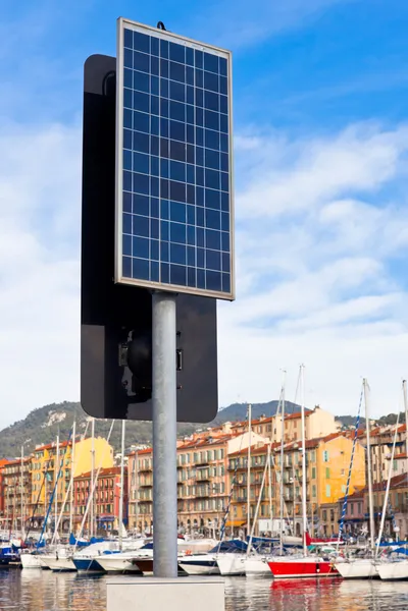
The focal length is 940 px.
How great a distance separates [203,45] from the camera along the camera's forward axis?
34.5 ft

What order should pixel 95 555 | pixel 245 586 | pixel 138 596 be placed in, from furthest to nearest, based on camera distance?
pixel 95 555, pixel 245 586, pixel 138 596

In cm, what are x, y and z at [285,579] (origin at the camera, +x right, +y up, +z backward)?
(486, -1648, -5650)

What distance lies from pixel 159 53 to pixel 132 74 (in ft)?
1.81

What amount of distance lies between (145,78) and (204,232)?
5.71ft

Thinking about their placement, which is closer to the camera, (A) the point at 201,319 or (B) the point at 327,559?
(A) the point at 201,319

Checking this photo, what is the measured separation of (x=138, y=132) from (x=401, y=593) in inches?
1654

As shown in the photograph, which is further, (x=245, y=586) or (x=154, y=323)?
(x=245, y=586)

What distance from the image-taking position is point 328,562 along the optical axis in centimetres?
5681

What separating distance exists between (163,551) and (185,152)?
13.8ft

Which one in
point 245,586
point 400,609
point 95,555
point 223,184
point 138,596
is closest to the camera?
point 138,596

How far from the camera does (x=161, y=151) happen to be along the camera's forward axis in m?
10.1

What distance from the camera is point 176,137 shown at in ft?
33.7

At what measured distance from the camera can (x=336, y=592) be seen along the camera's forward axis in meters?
49.2

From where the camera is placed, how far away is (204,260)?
9.89m

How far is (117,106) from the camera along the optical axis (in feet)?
31.1

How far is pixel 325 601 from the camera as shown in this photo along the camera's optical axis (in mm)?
44688

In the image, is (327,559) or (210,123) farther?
(327,559)

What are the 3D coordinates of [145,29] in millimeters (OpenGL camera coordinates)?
(-627, 2961, -10078)

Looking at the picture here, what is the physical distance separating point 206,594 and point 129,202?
12.7 feet

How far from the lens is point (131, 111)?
967 cm

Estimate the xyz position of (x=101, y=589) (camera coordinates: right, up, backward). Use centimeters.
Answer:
(-583, -1617, -5366)

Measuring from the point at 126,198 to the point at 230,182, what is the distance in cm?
144
